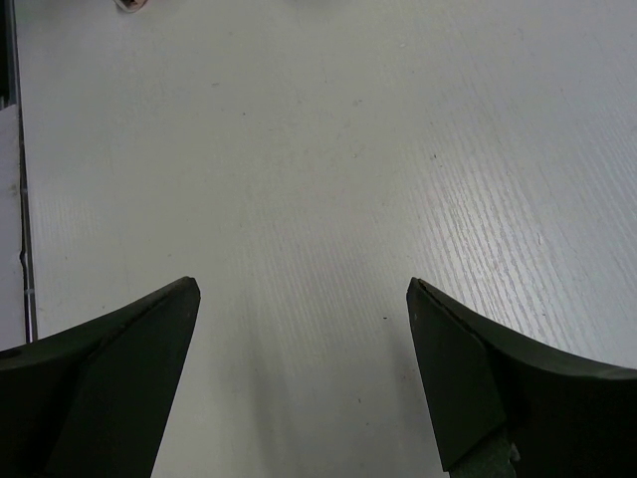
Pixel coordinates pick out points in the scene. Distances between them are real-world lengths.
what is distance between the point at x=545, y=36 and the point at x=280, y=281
About 242 mm, straight-line.
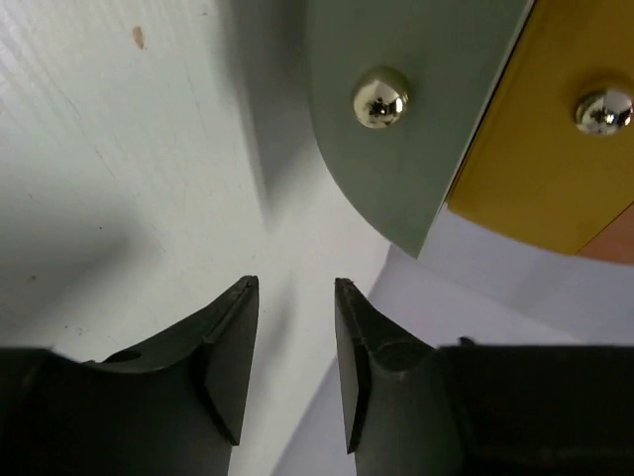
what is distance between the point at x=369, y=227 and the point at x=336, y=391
About 497 mm, straight-line.
